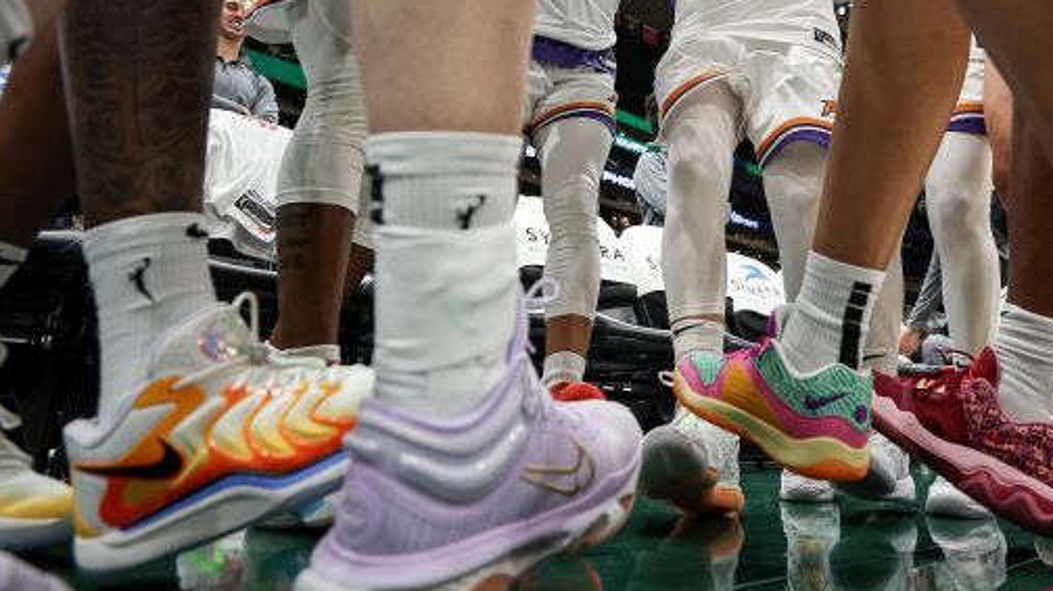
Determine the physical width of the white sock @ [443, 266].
I'd put it at 9.0 centimetres.
